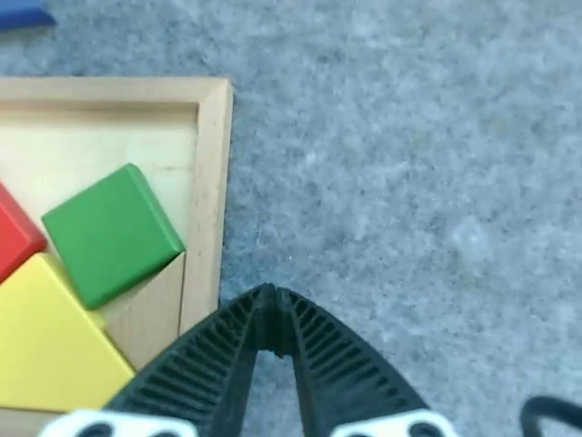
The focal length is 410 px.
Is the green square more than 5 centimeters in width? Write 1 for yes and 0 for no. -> 0
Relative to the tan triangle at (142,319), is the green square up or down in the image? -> Up
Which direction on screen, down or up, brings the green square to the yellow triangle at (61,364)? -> Down
